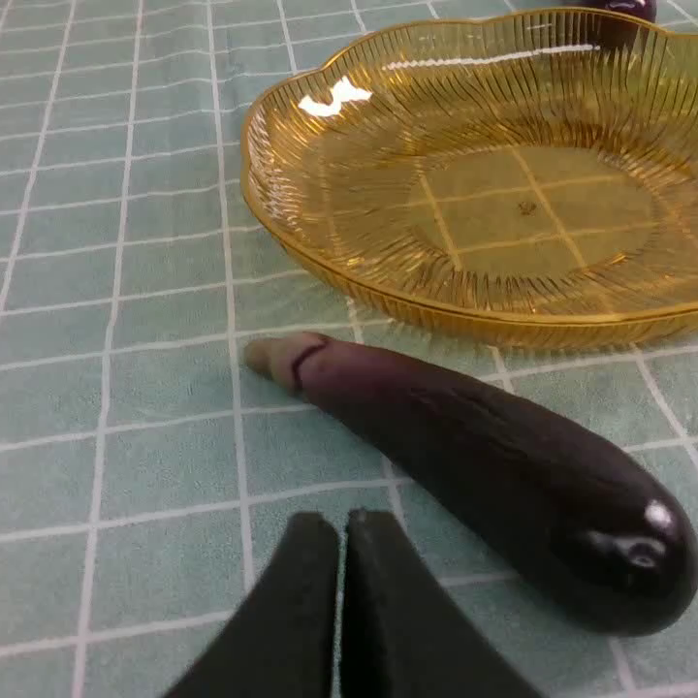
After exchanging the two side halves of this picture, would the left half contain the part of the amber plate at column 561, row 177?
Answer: yes
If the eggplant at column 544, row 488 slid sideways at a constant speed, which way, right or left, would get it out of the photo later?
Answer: left
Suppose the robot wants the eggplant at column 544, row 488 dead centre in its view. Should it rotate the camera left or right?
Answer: right
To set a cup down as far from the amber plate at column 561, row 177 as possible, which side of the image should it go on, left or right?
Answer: left
